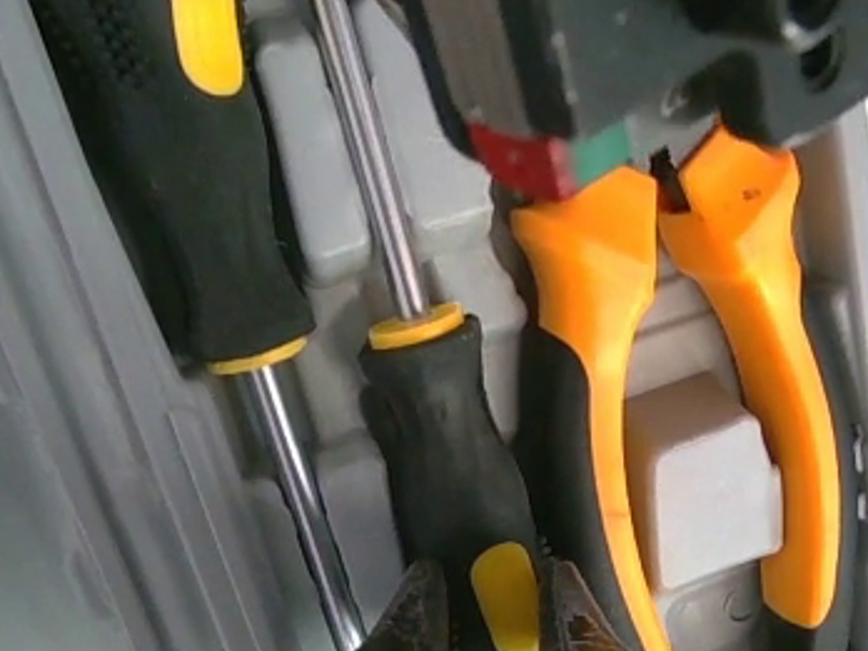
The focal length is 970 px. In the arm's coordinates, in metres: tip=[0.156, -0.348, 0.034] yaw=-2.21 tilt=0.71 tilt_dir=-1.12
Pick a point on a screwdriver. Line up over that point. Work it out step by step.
Screwdriver: at (460, 495)
Going straight down, the gripper lands at: (494, 586)
Error right in the image ≈ -0.006 m
Error up in the image ≈ 0.017 m
Image right, in the arm's axes = (cos(yaw), sin(yaw)) = (cos(-2.21), sin(-2.21)) = (-0.597, -0.803)
Image up, in the arm's axes = (-sin(yaw), cos(yaw)) = (0.803, -0.597)
Move = error right × image right + error up × image up = -0.006 × (-0.597, -0.803) + 0.017 × (0.803, -0.597) = (0.017, -0.005) m
Goal = tip + move = (0.156, -0.348) + (0.017, -0.005) = (0.173, -0.353) m
Length of the move = √(0.017² + (-0.005)²) = 0.018 m
Lined up already (within 0.02 m)? 0.018 < 0.02, so yes
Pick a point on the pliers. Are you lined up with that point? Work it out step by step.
Pliers: at (719, 213)
Going straight down, the gripper lands at: (494, 586)
Error right in the image ≈ 0.037 m
Error up in the image ≈ 0.055 m
Image right, in the arm's axes = (cos(yaw), sin(yaw)) = (cos(-2.21), sin(-2.21)) = (-0.597, -0.803)
Image up, in the arm's axes = (-sin(yaw), cos(yaw)) = (0.803, -0.597)
Move = error right × image right + error up × image up = 0.037 × (-0.597, -0.803) + 0.055 × (0.803, -0.597) = (0.022, -0.063) m
Goal = tip + move = (0.156, -0.348) + (0.022, -0.063) = (0.178, -0.411) m
Length of the move = √(0.022² + (-0.063)²) = 0.067 m
Lined up (within 0.02 m)? 0.067 ≥ 0.02, so no
